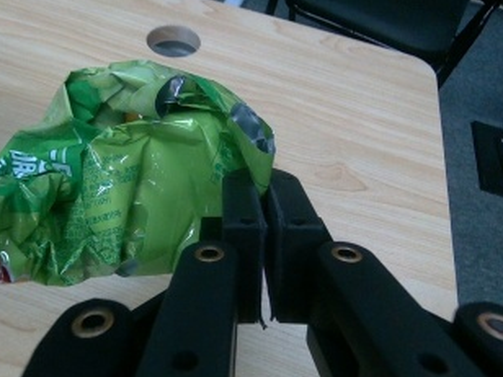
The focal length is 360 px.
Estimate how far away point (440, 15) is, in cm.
76.5
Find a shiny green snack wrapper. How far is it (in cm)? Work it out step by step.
Location: (89, 206)
Opposite edges: (12, 141), (148, 273)
Size in the image = sqrt((148 - 12)**2 + (273 - 141)**2) = 190 px
Actual size ~ 5.4 cm
Distance from the camera = focal length * actual size / size in the image = 360 * 5.4 / 190 = 10.2 cm
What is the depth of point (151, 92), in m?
0.107
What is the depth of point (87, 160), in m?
0.098
